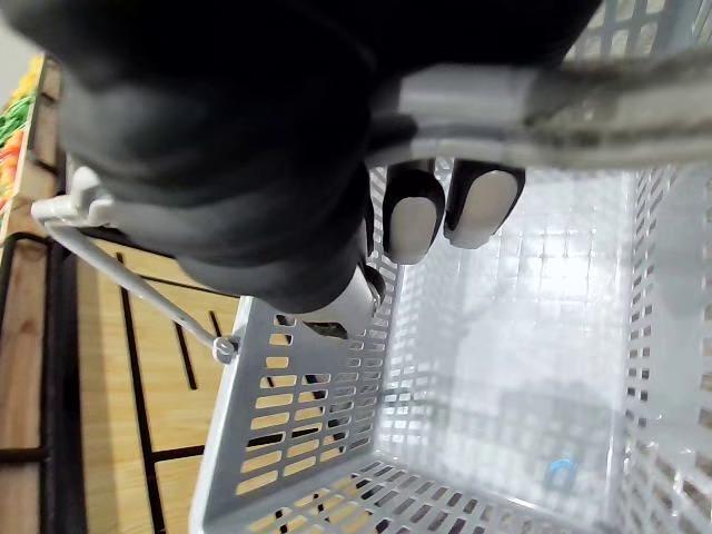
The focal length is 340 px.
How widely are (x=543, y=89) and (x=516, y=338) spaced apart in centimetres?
27.4

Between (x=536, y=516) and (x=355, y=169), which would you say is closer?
(x=355, y=169)

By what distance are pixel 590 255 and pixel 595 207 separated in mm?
40

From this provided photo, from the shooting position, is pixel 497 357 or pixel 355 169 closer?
pixel 355 169

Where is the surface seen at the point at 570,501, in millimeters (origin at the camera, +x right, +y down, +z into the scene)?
(162, 161, 242)

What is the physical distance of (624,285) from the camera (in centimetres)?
25.5

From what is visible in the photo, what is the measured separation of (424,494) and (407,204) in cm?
25.8

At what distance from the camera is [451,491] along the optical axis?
27.3cm

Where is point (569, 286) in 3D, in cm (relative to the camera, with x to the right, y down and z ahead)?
(18.1, 0.5, 27.4)

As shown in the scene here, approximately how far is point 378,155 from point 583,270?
27.6cm

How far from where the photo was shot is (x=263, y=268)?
2.60 inches

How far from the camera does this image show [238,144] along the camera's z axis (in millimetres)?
45

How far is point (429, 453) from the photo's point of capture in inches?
11.97

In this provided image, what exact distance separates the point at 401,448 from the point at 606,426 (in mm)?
166

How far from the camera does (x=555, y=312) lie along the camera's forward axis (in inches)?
10.87

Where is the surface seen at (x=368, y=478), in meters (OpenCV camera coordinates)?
(0.018, 0.167, 0.282)

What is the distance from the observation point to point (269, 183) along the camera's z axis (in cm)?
5.0

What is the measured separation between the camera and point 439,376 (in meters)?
0.315

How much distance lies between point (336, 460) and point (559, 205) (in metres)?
0.289

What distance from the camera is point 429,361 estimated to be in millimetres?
322

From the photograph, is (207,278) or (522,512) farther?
(522,512)
